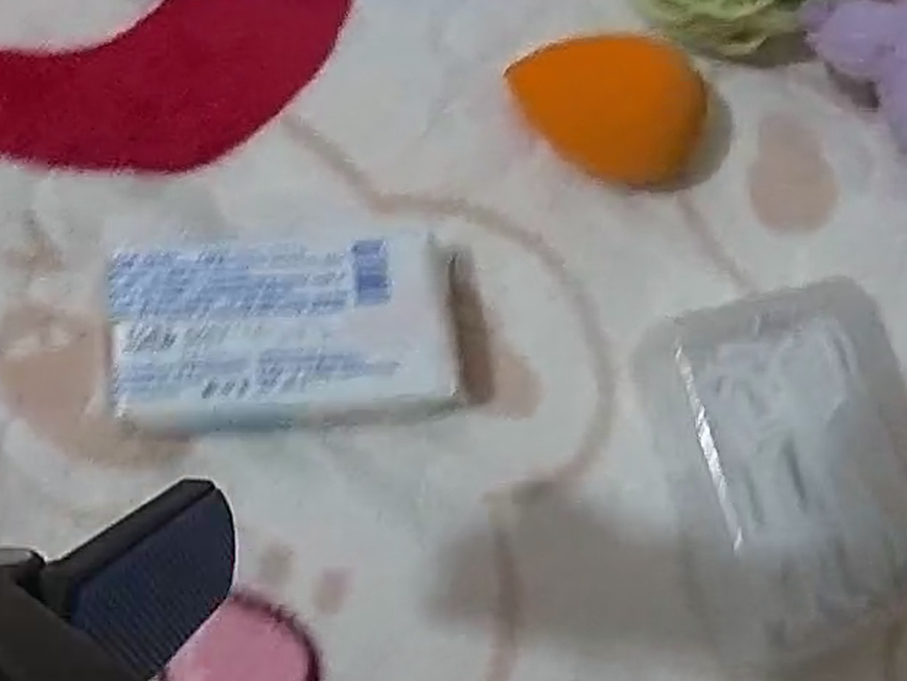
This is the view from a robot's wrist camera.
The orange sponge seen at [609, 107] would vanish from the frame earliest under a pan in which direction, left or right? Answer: Left
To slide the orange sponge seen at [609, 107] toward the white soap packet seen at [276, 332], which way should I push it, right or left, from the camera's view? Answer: Left
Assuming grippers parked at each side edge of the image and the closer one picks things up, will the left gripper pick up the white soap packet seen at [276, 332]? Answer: Yes
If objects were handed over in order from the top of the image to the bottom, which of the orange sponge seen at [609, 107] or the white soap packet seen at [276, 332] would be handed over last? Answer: The white soap packet
